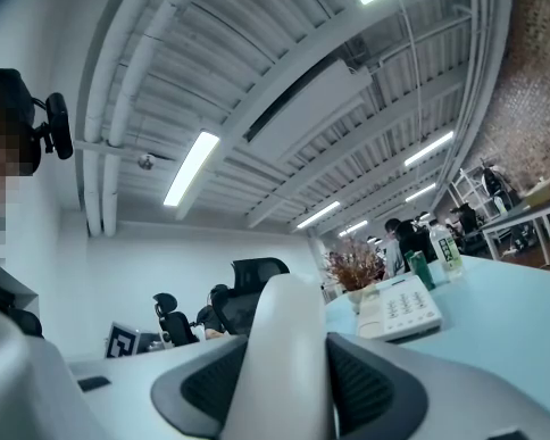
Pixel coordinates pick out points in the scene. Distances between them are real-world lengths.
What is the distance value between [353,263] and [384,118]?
3030 millimetres

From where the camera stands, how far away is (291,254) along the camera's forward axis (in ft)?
15.482

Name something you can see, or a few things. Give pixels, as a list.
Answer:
- handset (280, 400)

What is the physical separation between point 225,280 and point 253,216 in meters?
1.617

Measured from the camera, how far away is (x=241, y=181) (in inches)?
125.31

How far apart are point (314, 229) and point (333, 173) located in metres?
2.066

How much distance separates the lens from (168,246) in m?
2.767

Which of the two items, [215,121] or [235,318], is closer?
[235,318]

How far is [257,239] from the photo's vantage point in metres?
4.209

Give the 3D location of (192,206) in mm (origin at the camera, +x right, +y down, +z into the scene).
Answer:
(-1647, -299, 3333)

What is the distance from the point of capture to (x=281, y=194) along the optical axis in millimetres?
3535

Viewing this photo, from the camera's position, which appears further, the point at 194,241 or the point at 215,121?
the point at 194,241

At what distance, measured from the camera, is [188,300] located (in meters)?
2.524

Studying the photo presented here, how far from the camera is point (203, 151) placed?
1.683 meters

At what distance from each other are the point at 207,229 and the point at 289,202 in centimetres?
196.9

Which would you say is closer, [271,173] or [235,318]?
[235,318]

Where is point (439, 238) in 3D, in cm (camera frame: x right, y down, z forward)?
(48.5, 3.7, 38.0)

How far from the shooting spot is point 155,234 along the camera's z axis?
2695mm
